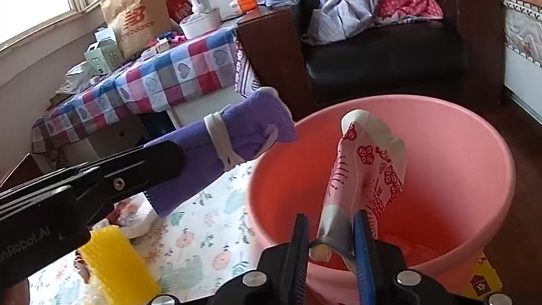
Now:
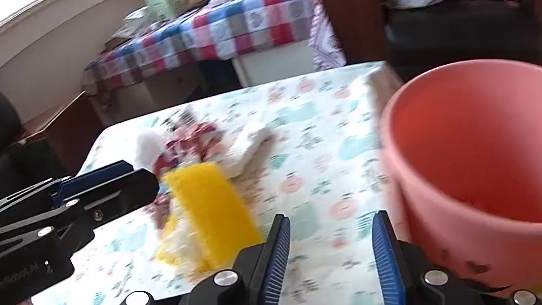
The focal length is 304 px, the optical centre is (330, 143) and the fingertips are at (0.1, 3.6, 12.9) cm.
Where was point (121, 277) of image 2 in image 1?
out of view
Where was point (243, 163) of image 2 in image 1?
[149, 222]
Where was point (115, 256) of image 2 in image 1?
out of view
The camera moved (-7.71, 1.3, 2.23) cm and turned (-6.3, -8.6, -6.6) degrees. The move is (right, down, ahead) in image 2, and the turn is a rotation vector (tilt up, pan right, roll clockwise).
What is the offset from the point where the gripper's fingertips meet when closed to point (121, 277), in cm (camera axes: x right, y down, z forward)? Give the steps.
Same point in image 1: out of view, so can't triangulate
Estimated depth: about 22.0 cm
Right of the camera: about -20.4 cm
Down from the camera: about 13.0 cm
From the fingertips = (right, down, depth) - fingertips = (-20.4, 13.0, 22.0) - (0.1, 3.6, 12.9) = (-20.5, 9.4, 9.1) cm
Would closing now pinch that exact spot? no
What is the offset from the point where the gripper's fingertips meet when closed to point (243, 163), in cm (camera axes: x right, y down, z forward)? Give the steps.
Same point in image 1: (149, 222)
Lens distortion: too large to triangulate
Estimated depth: about 30.1 cm
Right of the camera: about -8.9 cm
Down from the camera: about 2.1 cm
From the fingertips = (right, down, depth) - fingertips = (-8.9, 2.1, 30.1) - (0.1, 3.6, 12.9) = (-9.0, -1.5, 17.2) cm
Would closing now pinch that exact spot? no
